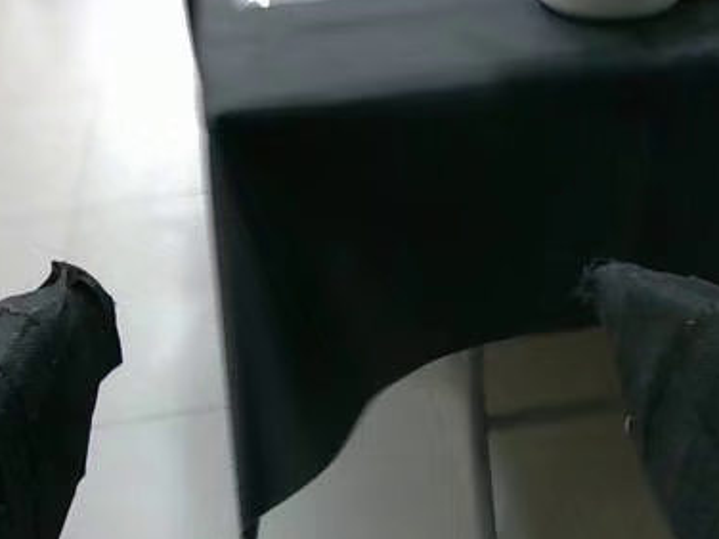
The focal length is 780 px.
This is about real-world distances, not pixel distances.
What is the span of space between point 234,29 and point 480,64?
113 mm

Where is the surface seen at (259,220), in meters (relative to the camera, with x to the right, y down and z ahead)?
(-0.040, -0.019, 0.301)

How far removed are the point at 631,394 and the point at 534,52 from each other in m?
0.22

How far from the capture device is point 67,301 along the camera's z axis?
0.09m

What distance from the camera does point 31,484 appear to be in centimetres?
7.8

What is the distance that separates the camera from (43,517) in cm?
8.1

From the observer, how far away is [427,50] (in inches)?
11.90

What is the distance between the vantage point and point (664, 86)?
289 mm

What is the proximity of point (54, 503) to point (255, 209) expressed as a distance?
21.9 centimetres

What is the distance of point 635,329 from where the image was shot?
96mm

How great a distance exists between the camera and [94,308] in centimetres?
9.6

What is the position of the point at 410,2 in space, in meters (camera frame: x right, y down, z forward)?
(0.021, -0.117, 0.337)

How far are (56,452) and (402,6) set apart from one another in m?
0.29

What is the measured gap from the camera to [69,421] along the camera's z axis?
0.291 ft

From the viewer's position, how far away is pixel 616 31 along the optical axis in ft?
0.98

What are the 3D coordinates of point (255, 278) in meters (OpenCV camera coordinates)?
(-0.043, 0.003, 0.310)
